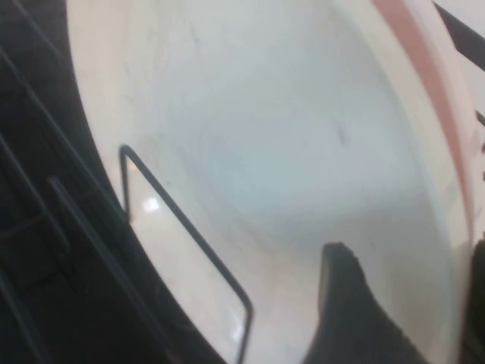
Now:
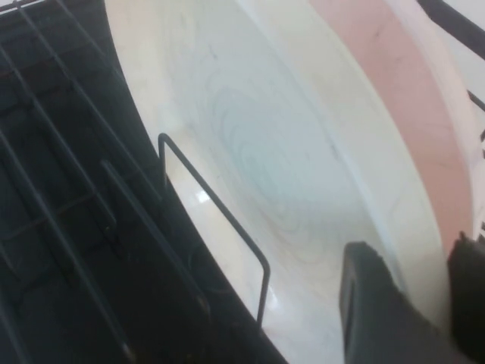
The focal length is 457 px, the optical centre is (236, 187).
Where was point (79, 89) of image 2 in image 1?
[33, 95]
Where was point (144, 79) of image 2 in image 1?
[105, 84]
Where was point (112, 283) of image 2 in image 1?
[66, 320]
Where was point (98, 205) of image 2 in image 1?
[51, 229]
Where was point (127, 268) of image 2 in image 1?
[84, 303]
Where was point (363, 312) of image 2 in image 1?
on the gripper
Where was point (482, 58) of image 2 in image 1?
[482, 69]
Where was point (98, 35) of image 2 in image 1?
[56, 35]
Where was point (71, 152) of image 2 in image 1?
[21, 166]
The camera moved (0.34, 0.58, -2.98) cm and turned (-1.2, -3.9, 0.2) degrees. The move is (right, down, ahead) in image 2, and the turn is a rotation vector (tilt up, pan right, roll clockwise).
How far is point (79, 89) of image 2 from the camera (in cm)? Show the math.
In image 1: (33, 95)
Lens distortion: small
Corrected for the turn = (33, 95) rotated by (1.2, 3.9, -0.2) degrees = (68, 88)
Shift in x = 68 - 79 = -11 px
Pixels from centre = 68 - 236 = -168 px
Depth = (focal length * move right - pixels from centre * move ahead) / shift = (457 * 0.34 - (-168) * (-2.98)) / (-11) = (155.38 - 500.64) / (-11) = -345.26 / (-11) = 31.4 cm
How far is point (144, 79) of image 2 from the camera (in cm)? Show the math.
In image 1: (105, 84)
Lens distortion: small
Corrected for the turn = (105, 84) rotated by (1.2, 3.9, -0.2) degrees = (137, 76)
Shift in x = 137 - 144 = -7 px, too small to triangulate
Depth by eye ≈ 23.3 cm
